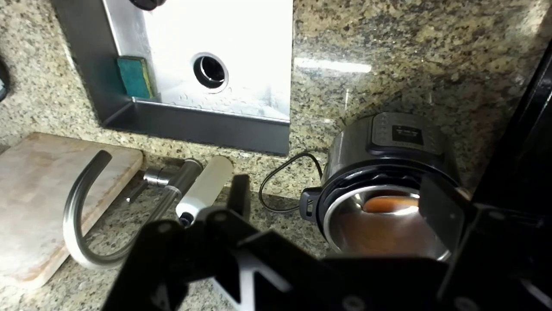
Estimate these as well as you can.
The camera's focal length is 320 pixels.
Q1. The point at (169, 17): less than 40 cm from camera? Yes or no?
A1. No.

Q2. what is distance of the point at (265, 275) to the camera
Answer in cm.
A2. Around 8.9 cm.

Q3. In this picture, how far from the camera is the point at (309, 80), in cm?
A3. Around 60.9 cm.

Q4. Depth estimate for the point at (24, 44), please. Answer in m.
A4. Around 0.756 m.

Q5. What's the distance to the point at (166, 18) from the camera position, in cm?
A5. Around 78.1 cm.

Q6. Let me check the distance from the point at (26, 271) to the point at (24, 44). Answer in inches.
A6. Around 20.7 in.

